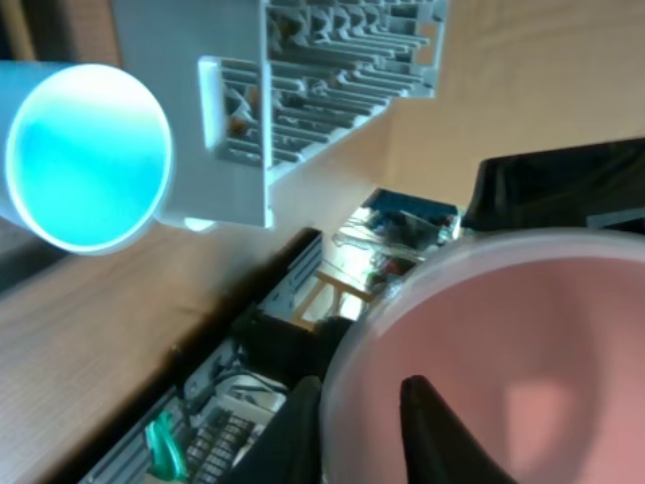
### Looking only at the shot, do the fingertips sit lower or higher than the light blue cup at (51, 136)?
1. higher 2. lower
2. lower

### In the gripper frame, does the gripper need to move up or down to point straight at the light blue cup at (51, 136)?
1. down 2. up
2. up

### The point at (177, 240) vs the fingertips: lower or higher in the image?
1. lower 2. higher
2. higher

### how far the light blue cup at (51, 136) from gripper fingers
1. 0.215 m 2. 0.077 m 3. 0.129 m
1. 0.215 m

